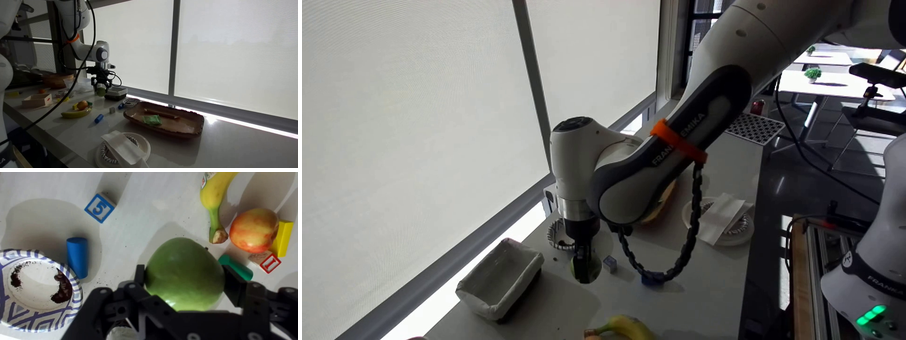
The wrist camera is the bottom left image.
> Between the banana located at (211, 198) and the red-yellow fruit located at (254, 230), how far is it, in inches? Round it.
3 in
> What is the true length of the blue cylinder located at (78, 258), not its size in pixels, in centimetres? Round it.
6 cm
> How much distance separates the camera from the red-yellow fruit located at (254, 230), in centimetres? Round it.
23 cm
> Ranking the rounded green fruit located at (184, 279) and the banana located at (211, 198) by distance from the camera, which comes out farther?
the banana
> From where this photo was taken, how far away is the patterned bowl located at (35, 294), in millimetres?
299 mm
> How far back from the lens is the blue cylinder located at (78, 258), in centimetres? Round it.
26 cm
